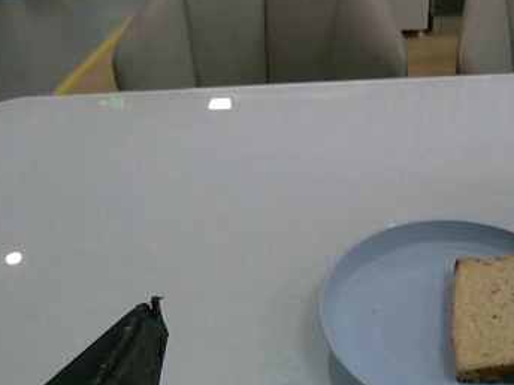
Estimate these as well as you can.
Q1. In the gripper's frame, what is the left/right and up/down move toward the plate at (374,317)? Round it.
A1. 2 cm to the right, 25 cm down

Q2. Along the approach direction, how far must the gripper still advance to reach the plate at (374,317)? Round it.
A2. 25 cm

